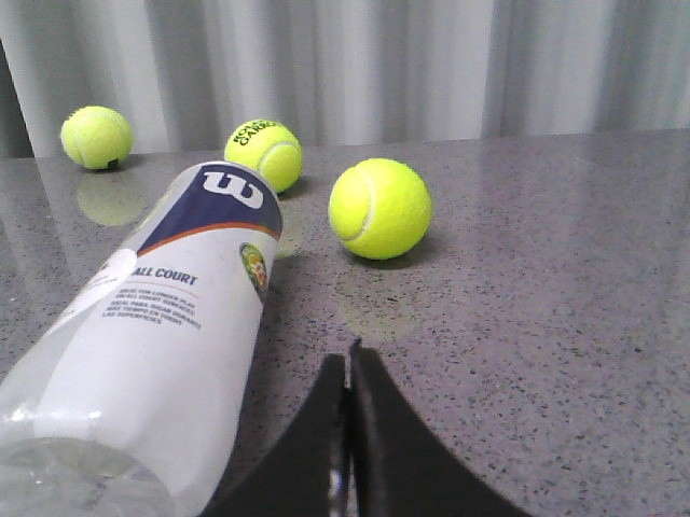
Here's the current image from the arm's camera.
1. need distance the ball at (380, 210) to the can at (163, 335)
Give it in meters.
0.172 meters
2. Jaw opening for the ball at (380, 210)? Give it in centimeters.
6.4 centimeters
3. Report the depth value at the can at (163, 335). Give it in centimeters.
16.8 centimeters
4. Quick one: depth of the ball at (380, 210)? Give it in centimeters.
31.4 centimeters
